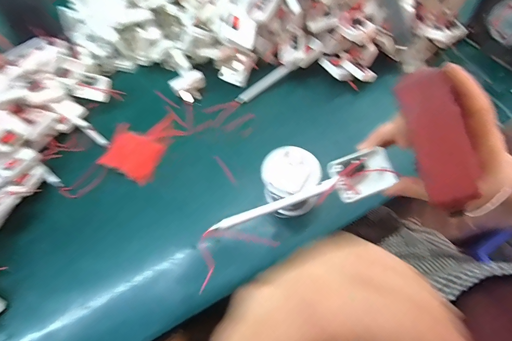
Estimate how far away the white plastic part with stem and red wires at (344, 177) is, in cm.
25.2
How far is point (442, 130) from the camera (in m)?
0.166
